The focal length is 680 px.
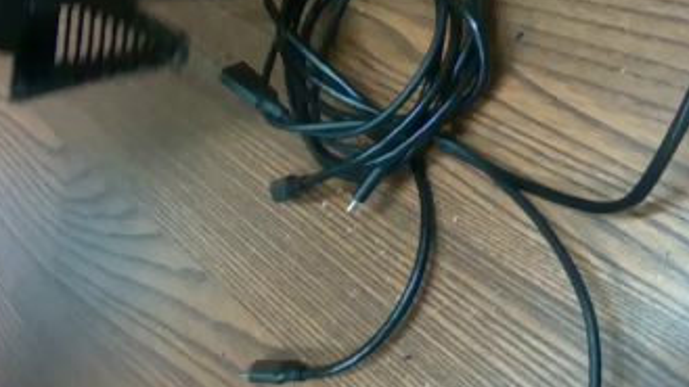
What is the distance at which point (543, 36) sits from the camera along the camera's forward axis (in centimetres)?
26.3

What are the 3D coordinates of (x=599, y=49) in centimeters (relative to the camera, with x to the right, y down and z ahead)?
(9.6, -5.4, 24.7)

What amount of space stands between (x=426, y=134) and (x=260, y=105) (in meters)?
0.109

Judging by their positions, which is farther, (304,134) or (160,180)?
(160,180)

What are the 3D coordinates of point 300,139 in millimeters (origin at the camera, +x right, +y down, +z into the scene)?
(-21, -27, 342)

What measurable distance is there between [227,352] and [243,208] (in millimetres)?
74

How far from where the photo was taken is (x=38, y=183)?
50.3cm

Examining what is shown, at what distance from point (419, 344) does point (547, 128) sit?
102 millimetres

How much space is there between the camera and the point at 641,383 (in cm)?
22.1

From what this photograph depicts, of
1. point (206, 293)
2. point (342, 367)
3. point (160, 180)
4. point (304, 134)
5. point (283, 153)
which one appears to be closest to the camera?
point (342, 367)

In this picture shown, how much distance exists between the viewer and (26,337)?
485mm

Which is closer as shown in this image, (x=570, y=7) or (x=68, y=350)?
(x=570, y=7)

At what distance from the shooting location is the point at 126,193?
431 mm

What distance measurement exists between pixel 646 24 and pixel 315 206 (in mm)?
168

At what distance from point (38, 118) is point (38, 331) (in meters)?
0.154

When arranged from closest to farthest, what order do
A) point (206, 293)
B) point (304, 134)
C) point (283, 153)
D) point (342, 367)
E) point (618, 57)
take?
point (618, 57), point (342, 367), point (304, 134), point (283, 153), point (206, 293)

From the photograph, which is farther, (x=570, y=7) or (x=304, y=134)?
(x=304, y=134)

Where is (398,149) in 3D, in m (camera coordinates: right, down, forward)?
(0.023, -0.018, 0.278)

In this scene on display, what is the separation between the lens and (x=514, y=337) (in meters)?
0.253

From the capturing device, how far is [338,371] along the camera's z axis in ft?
0.997

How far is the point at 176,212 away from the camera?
1.304ft

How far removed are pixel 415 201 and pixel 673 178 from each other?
0.351 feet

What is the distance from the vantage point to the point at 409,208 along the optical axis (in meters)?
0.293
